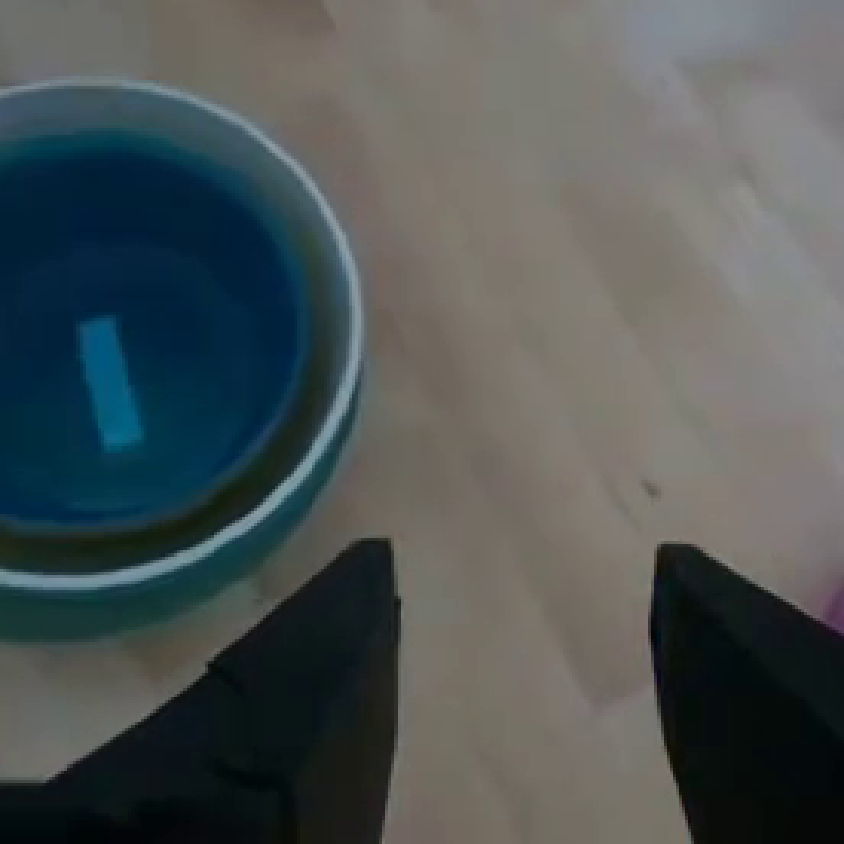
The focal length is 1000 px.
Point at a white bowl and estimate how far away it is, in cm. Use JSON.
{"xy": [319, 264], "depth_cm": 28.8}
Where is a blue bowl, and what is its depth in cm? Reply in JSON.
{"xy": [84, 328], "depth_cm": 31.1}
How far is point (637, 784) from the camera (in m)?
0.330
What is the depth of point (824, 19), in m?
0.465
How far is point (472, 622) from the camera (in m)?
0.344
